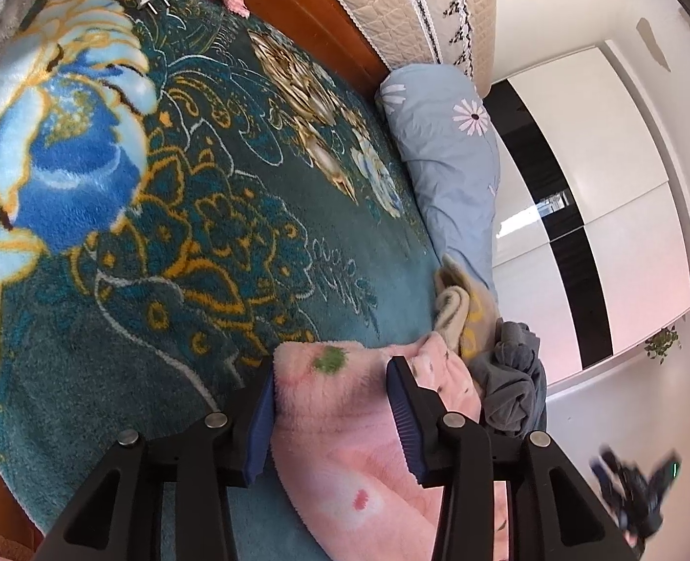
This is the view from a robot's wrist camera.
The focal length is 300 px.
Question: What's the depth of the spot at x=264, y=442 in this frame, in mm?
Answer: roughly 82mm

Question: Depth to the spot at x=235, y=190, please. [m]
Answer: roughly 0.165m

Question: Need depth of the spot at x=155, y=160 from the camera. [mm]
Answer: roughly 115mm

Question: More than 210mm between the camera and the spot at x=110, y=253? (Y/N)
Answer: N

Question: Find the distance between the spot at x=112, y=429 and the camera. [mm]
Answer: roughly 64mm

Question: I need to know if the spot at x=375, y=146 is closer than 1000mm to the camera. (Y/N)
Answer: Y

